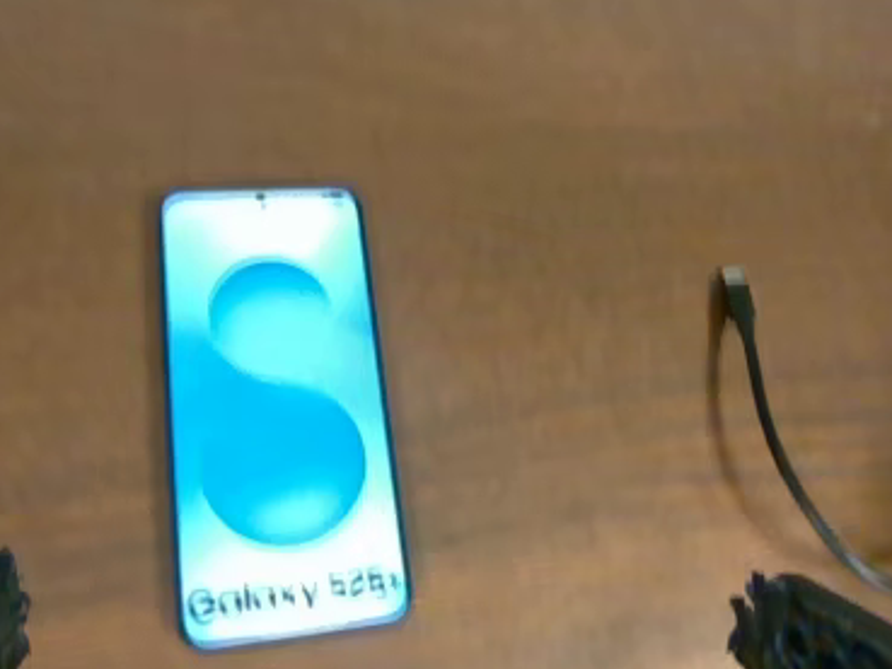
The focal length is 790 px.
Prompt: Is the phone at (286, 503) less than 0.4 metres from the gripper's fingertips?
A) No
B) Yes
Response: B

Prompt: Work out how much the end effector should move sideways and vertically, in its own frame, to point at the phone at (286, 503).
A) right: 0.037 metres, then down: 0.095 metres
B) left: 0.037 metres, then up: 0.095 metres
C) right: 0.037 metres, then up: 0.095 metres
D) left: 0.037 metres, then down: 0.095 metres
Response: D

